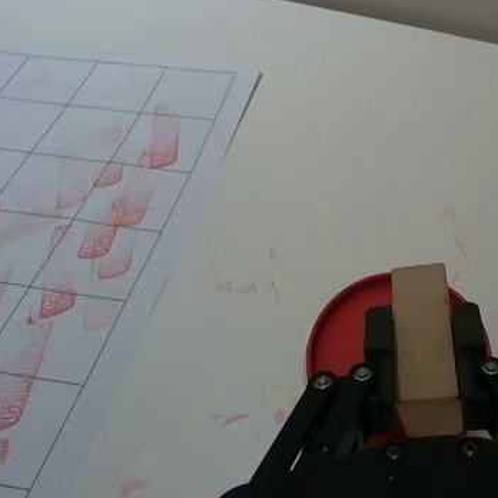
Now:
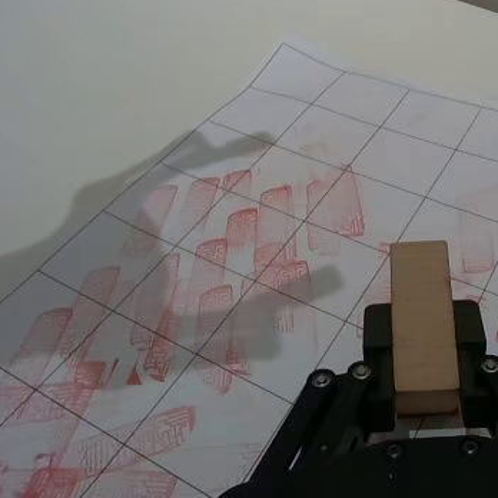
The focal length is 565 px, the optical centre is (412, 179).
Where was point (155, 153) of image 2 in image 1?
out of view
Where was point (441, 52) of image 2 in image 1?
[64, 17]
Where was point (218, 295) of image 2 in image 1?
out of view
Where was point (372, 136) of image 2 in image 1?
out of view
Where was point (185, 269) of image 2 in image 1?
out of view
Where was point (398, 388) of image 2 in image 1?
moved
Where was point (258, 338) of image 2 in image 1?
out of view
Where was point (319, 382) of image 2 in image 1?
on the gripper
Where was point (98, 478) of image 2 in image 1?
out of view
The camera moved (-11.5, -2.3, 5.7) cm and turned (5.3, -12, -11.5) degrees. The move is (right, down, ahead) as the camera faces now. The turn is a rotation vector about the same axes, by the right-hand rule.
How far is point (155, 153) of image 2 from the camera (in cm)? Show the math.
In image 1: out of view, so can't triangulate
Depth ≈ 23.7 cm
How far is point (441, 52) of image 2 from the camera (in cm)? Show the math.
In image 1: (64, 17)
Lens distortion: small
Without the rotation = (64, 17) rotated by (-5.3, 12, 11.5) degrees = (245, 37)
Disparity in x = 245 - 441 = -196 px
Pixels from centre = 245 - 412 = -167 px
Depth = (focal length * move right - pixels from centre * move ahead) / disparity = (565 * (-11.5) - (-167) * 5.7) / (-196) = (-6497.5 - (-951.9)) / (-196) = -5545.6 / (-196) = 28.3 cm
